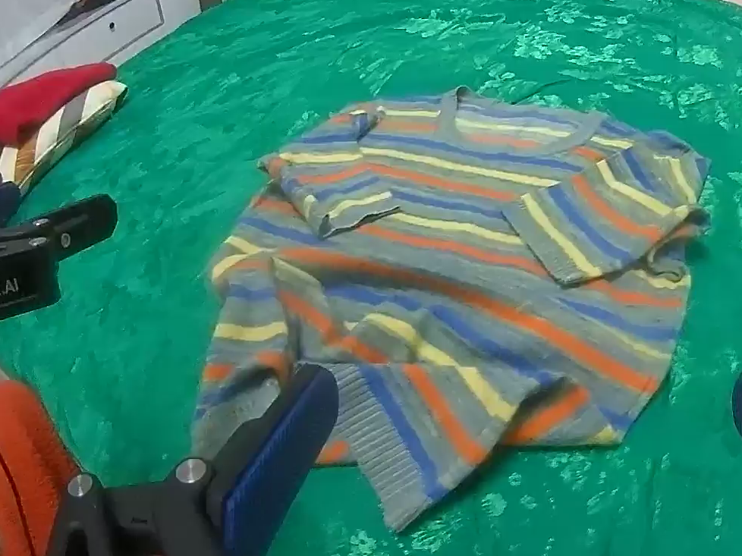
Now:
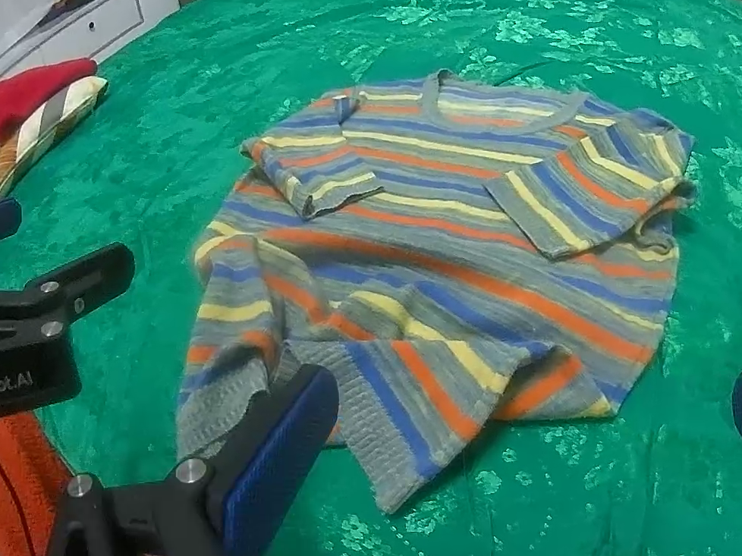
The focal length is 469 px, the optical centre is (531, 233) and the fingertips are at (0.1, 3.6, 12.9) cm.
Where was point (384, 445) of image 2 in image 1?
[394, 465]
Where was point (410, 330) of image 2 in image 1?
[423, 354]
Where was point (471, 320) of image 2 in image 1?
[482, 346]
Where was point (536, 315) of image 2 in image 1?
[546, 343]
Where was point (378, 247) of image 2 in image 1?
[393, 270]
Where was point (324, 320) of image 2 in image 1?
[338, 342]
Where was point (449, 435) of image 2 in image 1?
[456, 459]
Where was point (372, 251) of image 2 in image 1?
[386, 274]
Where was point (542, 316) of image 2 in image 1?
[552, 344]
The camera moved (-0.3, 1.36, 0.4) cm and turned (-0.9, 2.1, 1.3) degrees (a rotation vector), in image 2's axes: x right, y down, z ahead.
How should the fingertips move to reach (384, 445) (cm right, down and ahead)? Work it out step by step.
In image 1: (394, 465)
Lens distortion: too large to triangulate
Depth: about 22.4 cm
Right of the camera: about -7.9 cm
Down from the camera: about 11.4 cm
Offset = (right, down, depth) - fingertips = (-7.9, 11.4, 22.4) - (0.1, 3.6, 12.9) = (-8.0, 7.8, 9.5) cm
Would closing now pinch that exact spot? no
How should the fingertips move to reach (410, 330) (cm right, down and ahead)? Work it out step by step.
In image 1: (423, 354)
Lens distortion: too large to triangulate
Depth: about 27.6 cm
Right of the camera: about -7.4 cm
Down from the camera: about 5.9 cm
Offset = (right, down, depth) - fingertips = (-7.4, 5.9, 27.6) - (0.1, 3.6, 12.9) = (-7.5, 2.3, 14.7) cm
Would closing now pinch that exact spot? no
